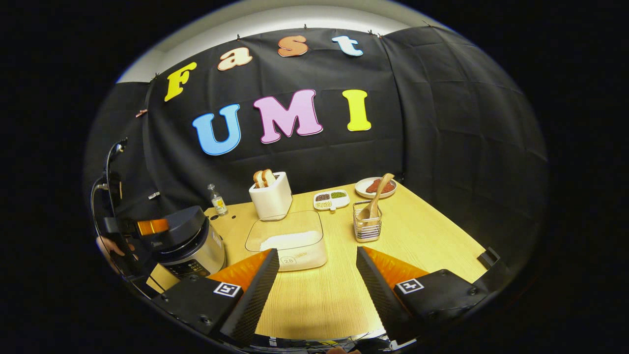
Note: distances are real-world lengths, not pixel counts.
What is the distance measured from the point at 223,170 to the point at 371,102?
103.7cm

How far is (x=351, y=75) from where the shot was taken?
769 mm

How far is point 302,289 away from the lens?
0.286 metres

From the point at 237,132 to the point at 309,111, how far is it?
0.429m

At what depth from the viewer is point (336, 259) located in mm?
375

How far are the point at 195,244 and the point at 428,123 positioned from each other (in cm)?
129.0

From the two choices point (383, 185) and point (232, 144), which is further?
point (232, 144)

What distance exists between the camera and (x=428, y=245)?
32.4 centimetres

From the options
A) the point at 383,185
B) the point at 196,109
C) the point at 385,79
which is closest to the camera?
the point at 383,185

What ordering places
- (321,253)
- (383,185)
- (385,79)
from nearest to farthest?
(321,253), (383,185), (385,79)

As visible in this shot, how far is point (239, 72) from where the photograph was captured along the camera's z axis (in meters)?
0.628

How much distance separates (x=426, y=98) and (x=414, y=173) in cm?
61.7

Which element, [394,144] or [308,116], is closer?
[308,116]

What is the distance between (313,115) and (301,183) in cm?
45.5

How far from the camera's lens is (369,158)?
3.157 ft

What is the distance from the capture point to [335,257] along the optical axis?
380 millimetres

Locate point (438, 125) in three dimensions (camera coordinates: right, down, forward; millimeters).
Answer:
(768, -395, 700)

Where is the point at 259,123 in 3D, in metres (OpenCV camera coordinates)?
(-0.309, -0.362, 0.773)

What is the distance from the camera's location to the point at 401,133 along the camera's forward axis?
95.2 centimetres

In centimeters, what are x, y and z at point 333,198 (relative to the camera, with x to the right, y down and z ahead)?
(8.3, 9.0, 70.8)

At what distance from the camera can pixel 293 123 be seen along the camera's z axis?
0.810m

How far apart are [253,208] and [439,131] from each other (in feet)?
3.979
